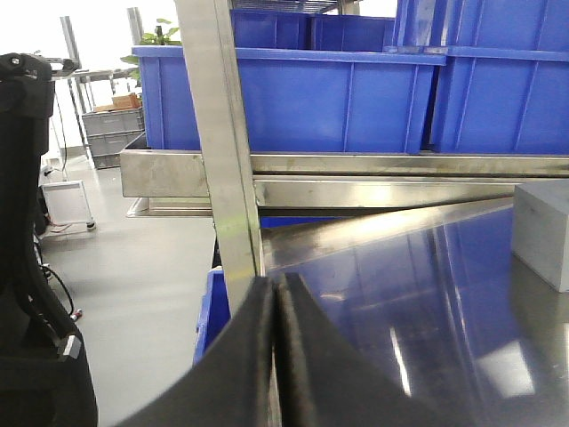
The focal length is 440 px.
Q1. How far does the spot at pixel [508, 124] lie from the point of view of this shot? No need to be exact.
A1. 71cm

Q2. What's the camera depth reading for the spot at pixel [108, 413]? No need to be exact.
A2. 140cm

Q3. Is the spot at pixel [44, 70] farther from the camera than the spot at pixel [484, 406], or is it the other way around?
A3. the spot at pixel [44, 70]

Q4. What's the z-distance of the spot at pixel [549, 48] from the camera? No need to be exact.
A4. 68cm

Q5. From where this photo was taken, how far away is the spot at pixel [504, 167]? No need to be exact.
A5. 68cm

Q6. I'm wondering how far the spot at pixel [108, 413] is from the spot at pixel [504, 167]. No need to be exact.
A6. 135cm

